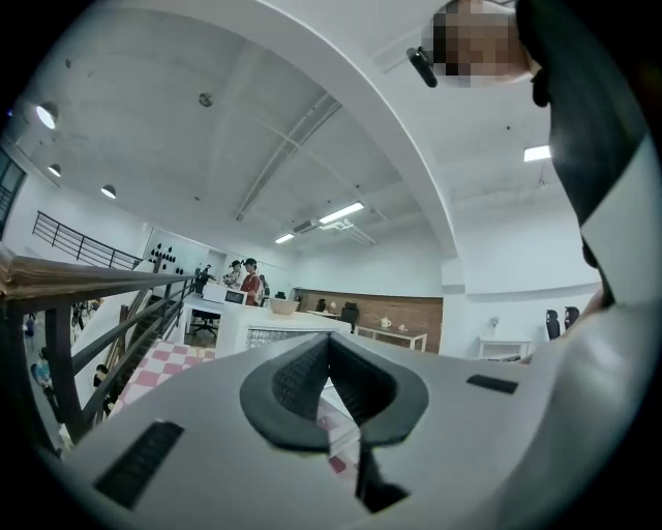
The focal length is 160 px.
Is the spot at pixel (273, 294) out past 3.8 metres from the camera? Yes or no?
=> yes
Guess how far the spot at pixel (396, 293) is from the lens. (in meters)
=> 3.37 metres
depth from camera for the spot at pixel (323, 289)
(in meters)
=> 5.18 metres
